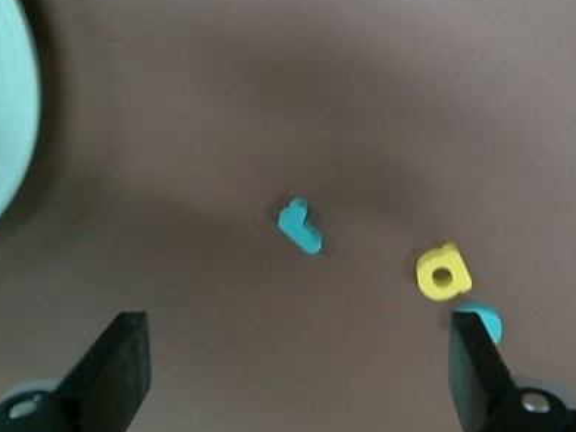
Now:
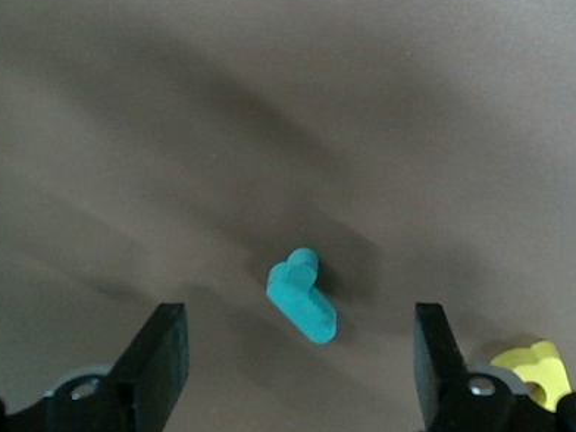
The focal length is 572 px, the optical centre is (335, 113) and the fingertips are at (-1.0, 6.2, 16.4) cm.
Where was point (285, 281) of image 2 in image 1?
[288, 218]
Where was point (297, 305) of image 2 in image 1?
[296, 231]
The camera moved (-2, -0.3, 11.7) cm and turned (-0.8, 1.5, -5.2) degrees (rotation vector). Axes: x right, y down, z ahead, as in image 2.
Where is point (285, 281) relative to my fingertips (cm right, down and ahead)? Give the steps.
In image 1: (288, 218)
Lens distortion: small
Corrected for the turn = (288, 218) rotated by (0.8, -1.5, 5.2) degrees = (264, 205)
Shift in y = 205 - 281 = -76 px
Pixels from centre = 205 - 113 = 92 px
Depth = (focal length × move down - pixels from centre × move ahead) / shift = (572 × (-0.3) - 92 × 11.7) / (-76) = (-171.6 - 1076.4) / (-76) = -1248 / (-76) = 16.4 cm
Right of the camera = (x - centre x) × depth / focal length = (285 - 335) × 16.4 / 572 = -1.4 cm
Down from the camera = (y - centre y) × depth / focal length = (281 - 113) × 16.4 / 572 = 4.8 cm
From the fingertips = (right, down, depth) - fingertips = (-1.4, 4.8, 16.4) - (-1.0, 6.2, 16.4) = (-0.4, -1.4, 0.0) cm
Would the fingertips close on that exact spot? maybe
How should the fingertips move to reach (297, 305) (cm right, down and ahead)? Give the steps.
In image 1: (296, 231)
Lens distortion: small
Corrected for the turn = (296, 231) rotated by (0.8, -1.5, 5.2) degrees = (271, 218)
Shift in y = 218 - 305 = -87 px
Pixels from centre = 218 - 113 = 105 px
Depth = (focal length × move down - pixels from centre × move ahead) / shift = (572 × (-0.3) - 105 × 11.7) / (-87) = (-171.6 - 1228.5) / (-87) = -1400.1 / (-87) = 16.1 cm
Right of the camera = (x - centre x) × depth / focal length = (297 - 335) × 16.1 / 572 = -1.1 cm
Down from the camera = (y - centre y) × depth / focal length = (305 - 113) × 16.1 / 572 = 5.4 cm
From the fingertips = (right, down, depth) - fingertips = (-1.1, 5.4, 16.1) - (-1.0, 6.2, 16.4) = (-0.1, -0.8, -0.3) cm
Would the fingertips close on that exact spot? yes
